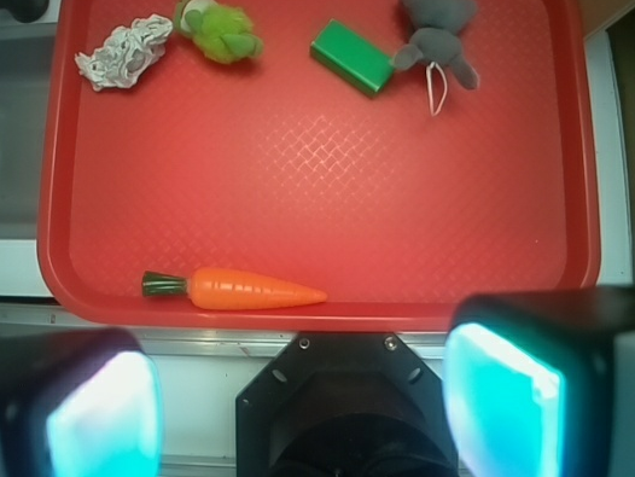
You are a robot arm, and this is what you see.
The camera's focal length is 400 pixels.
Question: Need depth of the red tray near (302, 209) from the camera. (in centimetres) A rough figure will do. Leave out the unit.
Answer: 29

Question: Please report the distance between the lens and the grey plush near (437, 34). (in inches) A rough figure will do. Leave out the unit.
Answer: 11

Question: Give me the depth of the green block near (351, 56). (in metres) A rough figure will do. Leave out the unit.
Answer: 0.29

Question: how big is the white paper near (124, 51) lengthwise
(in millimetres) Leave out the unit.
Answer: 75

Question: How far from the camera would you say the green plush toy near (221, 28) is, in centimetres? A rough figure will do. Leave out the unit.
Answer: 27

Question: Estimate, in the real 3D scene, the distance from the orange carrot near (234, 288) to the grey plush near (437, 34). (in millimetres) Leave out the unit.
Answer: 227

